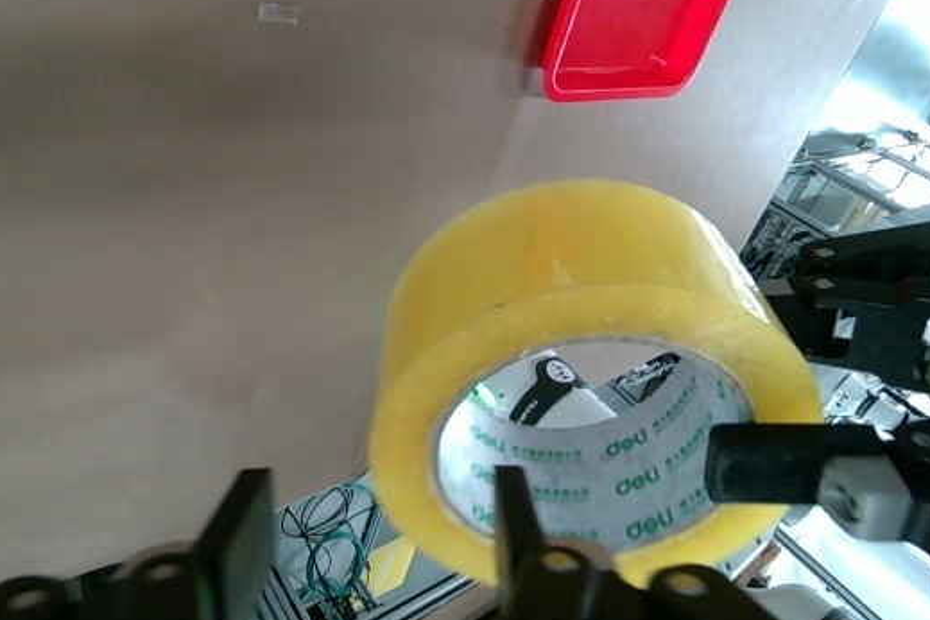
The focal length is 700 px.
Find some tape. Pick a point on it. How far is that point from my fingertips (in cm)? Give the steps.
Where the fingertips would meet: pixel (385, 501), depth ≈ 16.4 cm
Tape: pixel (604, 271), depth ≈ 21.6 cm
Forward = object depth − fingertip depth = 21.6 − 16.4 = 5.2 cm
Right of the fingertips ≈ 6.5 cm
Down from the fingertips ≈ -5.2 cm
Total distance = √(forward² + right² + down²) = √(5.2² + 6.5² + (-5.2)²) = 9.8 cm
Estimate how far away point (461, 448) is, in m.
0.286
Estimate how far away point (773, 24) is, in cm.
96.5
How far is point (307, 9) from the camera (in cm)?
52.2
